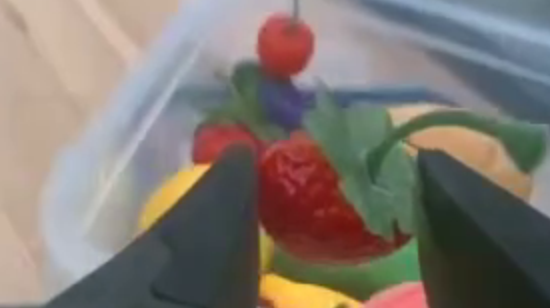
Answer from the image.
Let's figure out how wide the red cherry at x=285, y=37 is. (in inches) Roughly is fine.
about 1 in
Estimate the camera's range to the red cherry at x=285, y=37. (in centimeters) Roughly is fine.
about 27 cm
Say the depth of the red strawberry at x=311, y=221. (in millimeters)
about 100 mm
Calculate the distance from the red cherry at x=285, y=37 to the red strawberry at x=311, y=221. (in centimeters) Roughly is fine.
about 18 cm
